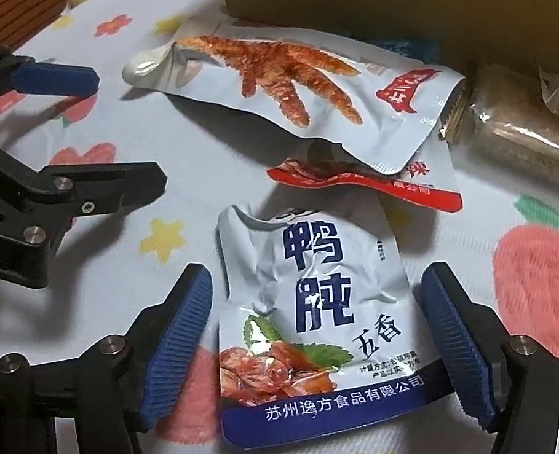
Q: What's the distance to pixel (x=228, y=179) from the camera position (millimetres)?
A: 157
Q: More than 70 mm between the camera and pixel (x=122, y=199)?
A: yes
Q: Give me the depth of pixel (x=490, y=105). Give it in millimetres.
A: 134
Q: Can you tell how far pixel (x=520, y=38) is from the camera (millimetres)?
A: 135
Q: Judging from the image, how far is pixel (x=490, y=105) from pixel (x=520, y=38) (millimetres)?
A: 46
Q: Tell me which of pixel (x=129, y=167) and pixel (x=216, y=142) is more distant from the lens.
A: pixel (x=216, y=142)
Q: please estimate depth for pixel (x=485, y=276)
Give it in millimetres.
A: 119
